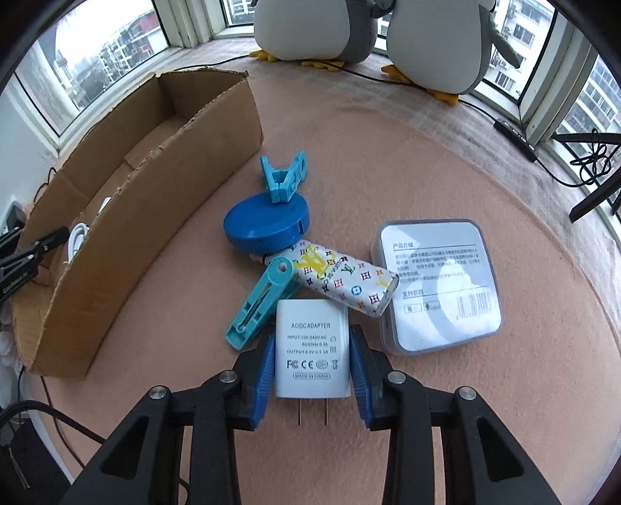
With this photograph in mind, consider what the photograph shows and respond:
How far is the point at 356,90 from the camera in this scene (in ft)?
0.676

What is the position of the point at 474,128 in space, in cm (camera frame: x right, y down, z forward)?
(18.2, -15.8, 18.7)

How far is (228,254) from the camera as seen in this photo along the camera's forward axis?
145 millimetres

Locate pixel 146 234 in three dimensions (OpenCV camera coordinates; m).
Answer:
(-0.101, -0.022, 0.121)

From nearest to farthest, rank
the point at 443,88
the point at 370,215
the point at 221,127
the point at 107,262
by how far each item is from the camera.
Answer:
the point at 107,262, the point at 221,127, the point at 370,215, the point at 443,88

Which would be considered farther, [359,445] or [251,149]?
[251,149]

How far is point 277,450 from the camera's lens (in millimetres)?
105

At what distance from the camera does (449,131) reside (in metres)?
0.182

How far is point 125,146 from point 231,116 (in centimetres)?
17.4

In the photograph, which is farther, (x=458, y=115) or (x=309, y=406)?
(x=458, y=115)

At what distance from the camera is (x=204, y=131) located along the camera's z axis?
111mm

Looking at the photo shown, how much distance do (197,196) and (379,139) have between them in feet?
0.490

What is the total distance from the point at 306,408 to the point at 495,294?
121 mm

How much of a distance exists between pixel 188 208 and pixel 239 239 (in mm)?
57

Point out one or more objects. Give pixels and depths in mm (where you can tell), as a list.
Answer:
- grey flat box (438, 287): 107 mm
- teal clothespin (260, 306): 113 mm
- patterned power bank (345, 280): 103 mm
- black tripod leg (594, 194)
- light-blue clip (283, 179): 139 mm
- blue round case (268, 221): 125 mm

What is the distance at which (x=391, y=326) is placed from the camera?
105 millimetres

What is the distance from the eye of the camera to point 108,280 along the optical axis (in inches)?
4.25

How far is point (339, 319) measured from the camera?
0.107 meters
